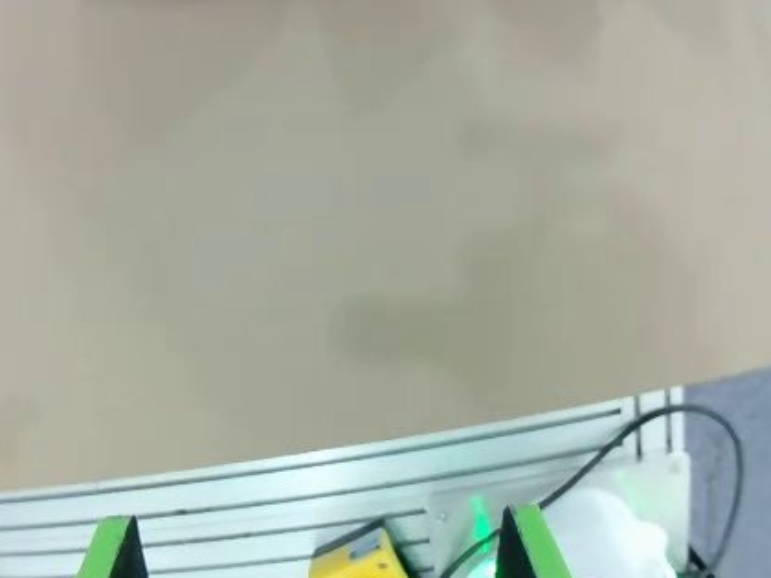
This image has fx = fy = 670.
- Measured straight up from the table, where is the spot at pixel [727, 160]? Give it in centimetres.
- It's 0.0cm up.
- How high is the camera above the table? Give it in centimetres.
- It's 38.5cm up.
